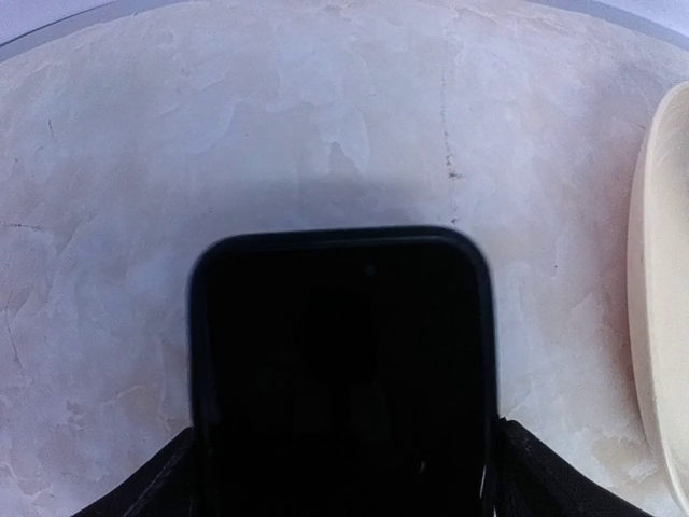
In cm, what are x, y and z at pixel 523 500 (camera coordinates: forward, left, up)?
(7.3, -4.4, -5.9)

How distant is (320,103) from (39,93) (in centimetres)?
13.1

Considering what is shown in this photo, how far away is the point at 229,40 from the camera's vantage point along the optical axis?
0.410 ft

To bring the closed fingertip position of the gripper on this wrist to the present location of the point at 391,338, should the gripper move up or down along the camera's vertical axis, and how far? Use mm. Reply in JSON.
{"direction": "up", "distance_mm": 31}

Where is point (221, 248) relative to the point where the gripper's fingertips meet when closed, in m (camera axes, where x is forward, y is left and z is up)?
(0.004, 0.035, 0.054)

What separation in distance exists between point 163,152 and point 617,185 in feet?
0.55

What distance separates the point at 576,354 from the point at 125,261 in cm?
14.9

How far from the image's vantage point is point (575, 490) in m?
0.06

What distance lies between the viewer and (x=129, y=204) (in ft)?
0.36

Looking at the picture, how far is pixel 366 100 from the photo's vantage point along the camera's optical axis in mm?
121

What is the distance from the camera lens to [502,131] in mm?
121

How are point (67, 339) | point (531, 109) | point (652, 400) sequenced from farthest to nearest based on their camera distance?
point (531, 109)
point (67, 339)
point (652, 400)

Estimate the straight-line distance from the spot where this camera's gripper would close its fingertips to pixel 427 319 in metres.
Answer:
0.04

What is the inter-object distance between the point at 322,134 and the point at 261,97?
0.086 ft

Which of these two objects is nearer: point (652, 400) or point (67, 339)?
point (652, 400)

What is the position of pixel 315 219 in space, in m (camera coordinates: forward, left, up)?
(0.112, 0.009, 0.012)

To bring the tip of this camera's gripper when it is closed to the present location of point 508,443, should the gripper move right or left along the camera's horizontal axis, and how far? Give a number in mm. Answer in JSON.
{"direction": "right", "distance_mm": 40}

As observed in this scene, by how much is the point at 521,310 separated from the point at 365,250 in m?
0.05

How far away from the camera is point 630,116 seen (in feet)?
0.42

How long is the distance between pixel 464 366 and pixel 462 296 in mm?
19

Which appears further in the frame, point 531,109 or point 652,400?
point 531,109

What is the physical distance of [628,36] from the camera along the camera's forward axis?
140 millimetres

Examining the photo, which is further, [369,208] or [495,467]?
[369,208]

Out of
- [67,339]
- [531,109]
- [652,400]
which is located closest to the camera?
[652,400]

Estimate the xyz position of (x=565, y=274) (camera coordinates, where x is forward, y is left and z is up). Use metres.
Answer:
(0.112, -0.073, -0.005)

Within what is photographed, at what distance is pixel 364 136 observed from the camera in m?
0.12

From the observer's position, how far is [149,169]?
11.4 centimetres
